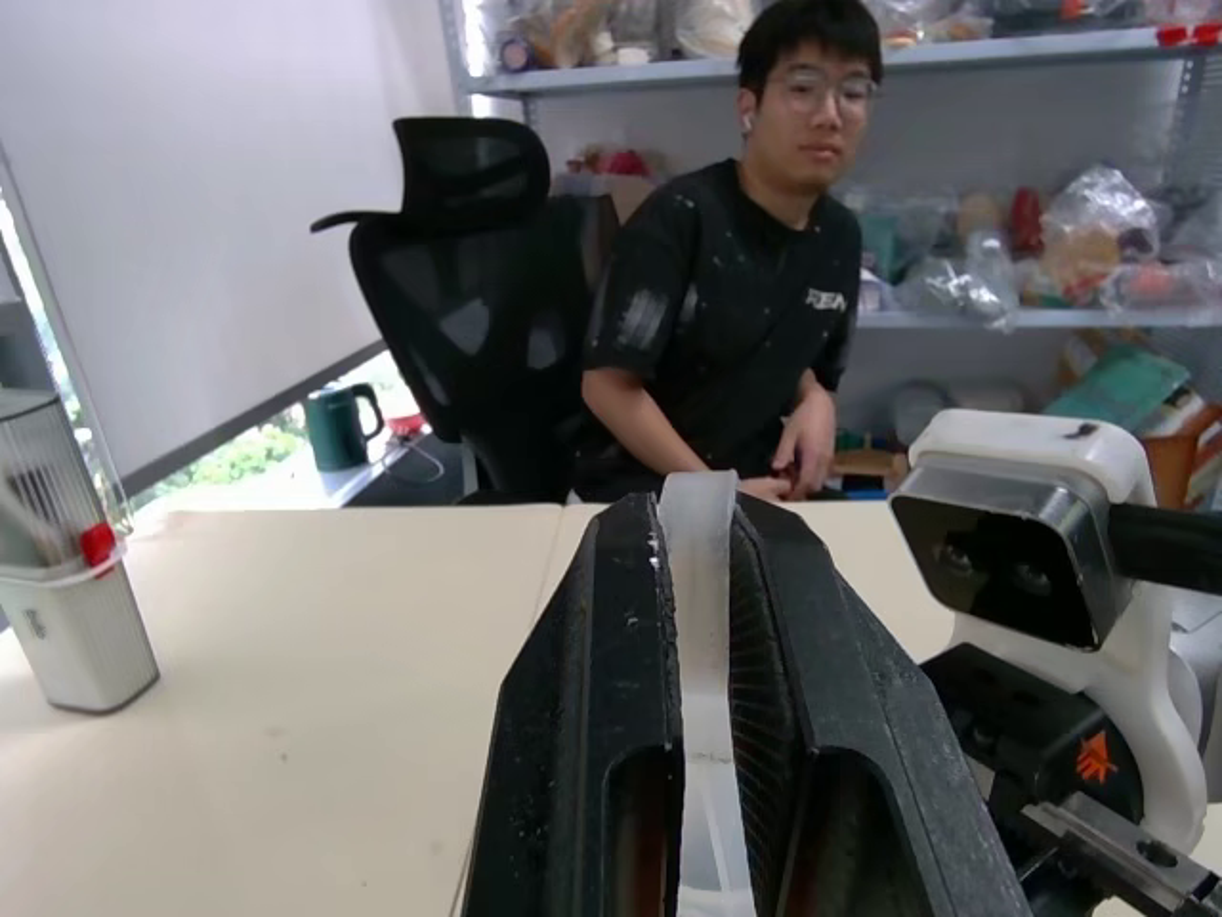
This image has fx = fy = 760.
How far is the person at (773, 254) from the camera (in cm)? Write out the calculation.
Physical size ≈ 35.7 cm
Edge pixels: (616, 237), (859, 264)
Size in pixels = √((859 - 616)² + (264 - 237)²) = 244 px
Distance = focal length × physical size / size in pixels = 760 × 35.7 / 244 = 111.2 cm
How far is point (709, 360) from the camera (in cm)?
103.7
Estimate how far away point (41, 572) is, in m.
0.400
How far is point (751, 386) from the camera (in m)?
1.058
